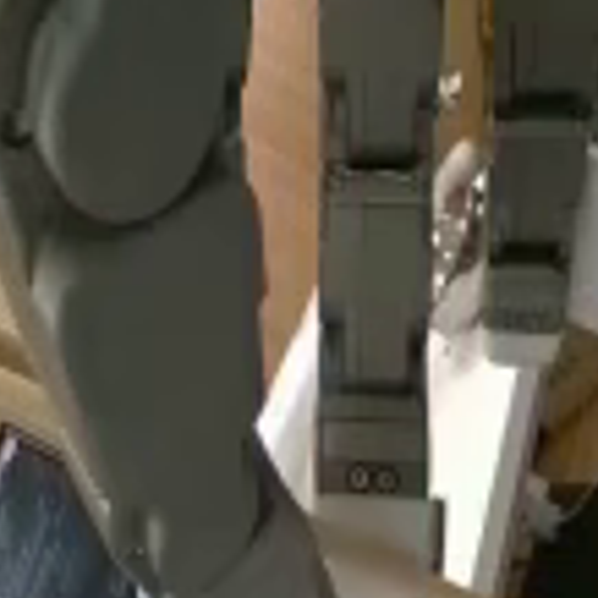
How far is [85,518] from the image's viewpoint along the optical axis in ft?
2.74

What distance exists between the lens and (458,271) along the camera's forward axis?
0.68 meters

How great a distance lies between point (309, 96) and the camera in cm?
303.4

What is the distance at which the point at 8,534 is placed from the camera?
0.83 metres

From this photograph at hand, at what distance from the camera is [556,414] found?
179.0cm

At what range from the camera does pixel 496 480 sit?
1.786 ft

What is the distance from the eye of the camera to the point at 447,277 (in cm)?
68.9

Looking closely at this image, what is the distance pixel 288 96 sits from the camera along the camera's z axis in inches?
118.81

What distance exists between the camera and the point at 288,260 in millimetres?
2562
